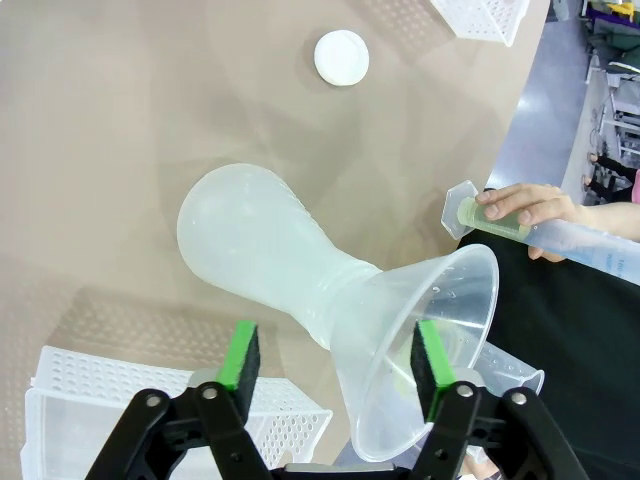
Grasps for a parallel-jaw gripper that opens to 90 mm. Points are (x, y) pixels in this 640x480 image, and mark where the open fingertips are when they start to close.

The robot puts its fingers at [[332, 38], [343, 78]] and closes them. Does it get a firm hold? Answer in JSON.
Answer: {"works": false, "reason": "too_narrow"}

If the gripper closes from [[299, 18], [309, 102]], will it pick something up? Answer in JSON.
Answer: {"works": false, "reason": "misses"}

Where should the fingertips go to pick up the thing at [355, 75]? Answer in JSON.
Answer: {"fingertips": [[330, 21], [345, 96]]}

